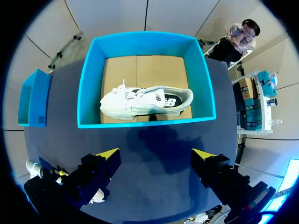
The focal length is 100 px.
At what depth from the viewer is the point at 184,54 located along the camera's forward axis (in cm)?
36.5

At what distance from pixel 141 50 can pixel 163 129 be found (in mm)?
330

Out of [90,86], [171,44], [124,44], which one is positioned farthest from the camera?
[171,44]

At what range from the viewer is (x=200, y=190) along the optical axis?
0.36 meters

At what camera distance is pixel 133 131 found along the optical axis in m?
0.34

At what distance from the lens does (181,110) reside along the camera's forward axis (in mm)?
283

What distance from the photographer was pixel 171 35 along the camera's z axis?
25.6 centimetres

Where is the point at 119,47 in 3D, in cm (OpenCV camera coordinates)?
(-14.2, -25.8, 29.6)

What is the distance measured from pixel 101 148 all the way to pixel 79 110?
192mm

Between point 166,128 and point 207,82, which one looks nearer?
point 207,82

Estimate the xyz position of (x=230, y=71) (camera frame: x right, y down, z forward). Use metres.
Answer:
(1.468, -0.855, 1.370)

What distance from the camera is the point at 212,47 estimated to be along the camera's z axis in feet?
3.60

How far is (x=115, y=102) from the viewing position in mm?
267

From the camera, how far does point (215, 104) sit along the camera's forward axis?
400 millimetres

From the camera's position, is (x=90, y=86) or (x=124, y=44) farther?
(x=124, y=44)

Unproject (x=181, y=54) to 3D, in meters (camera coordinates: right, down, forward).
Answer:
(0.113, -0.271, 0.367)

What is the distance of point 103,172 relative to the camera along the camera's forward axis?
61 mm

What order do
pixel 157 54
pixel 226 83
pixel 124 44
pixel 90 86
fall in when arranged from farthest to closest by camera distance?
pixel 226 83
pixel 157 54
pixel 124 44
pixel 90 86

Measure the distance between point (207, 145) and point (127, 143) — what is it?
1.098ft

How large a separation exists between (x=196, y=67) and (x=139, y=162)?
0.41 m

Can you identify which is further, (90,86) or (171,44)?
(171,44)

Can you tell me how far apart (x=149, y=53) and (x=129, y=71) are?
11.6 centimetres
